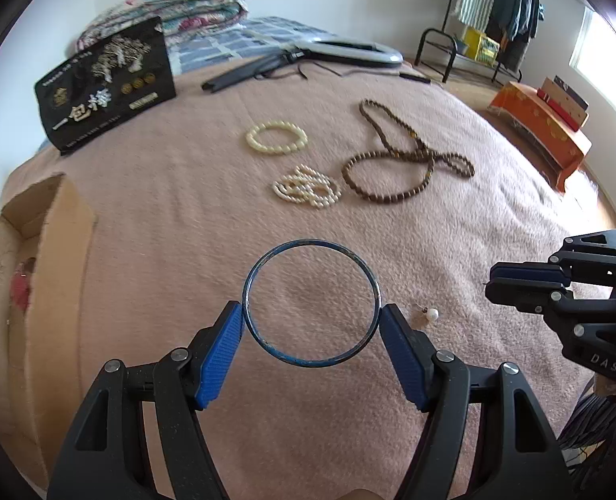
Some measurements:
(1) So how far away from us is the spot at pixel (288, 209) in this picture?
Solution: Around 187 millimetres.
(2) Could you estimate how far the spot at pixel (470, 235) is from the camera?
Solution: Close to 188 millimetres.
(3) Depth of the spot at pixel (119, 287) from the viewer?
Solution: About 146 millimetres.
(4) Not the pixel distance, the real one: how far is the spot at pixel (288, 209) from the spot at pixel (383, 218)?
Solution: They're about 75 millimetres apart.
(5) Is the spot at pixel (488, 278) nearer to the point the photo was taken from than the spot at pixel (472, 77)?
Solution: Yes.
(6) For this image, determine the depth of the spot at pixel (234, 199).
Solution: The spot at pixel (234, 199) sits about 191 millimetres away.
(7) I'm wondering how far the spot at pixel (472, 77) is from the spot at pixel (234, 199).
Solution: Around 2595 millimetres.
